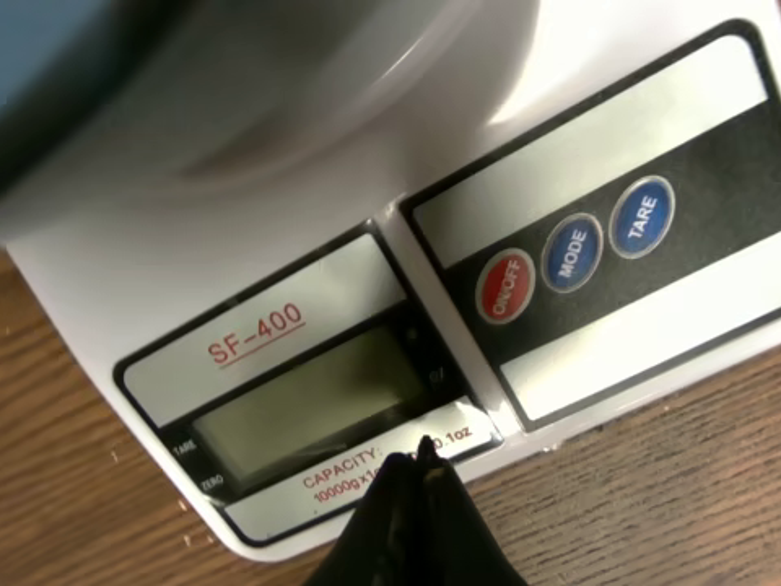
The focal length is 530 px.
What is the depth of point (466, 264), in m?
0.104
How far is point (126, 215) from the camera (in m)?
0.105
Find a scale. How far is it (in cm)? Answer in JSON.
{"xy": [363, 308], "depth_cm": 10.8}
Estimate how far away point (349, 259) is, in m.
0.105
